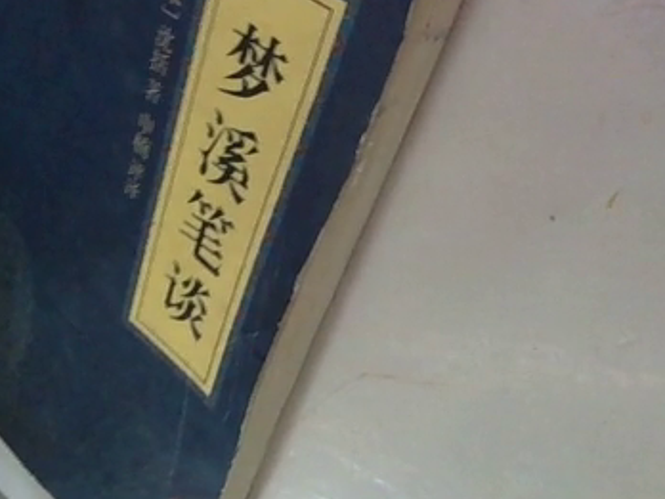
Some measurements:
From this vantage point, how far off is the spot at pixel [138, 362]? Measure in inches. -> approximately 7.2in
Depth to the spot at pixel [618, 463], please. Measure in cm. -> approximately 13.5cm
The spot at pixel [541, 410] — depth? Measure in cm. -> approximately 14.0cm
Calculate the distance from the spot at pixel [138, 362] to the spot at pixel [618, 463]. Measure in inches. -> approximately 4.4in
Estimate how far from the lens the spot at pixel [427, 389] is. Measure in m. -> approximately 0.153m
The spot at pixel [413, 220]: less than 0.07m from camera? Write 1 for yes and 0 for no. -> 0
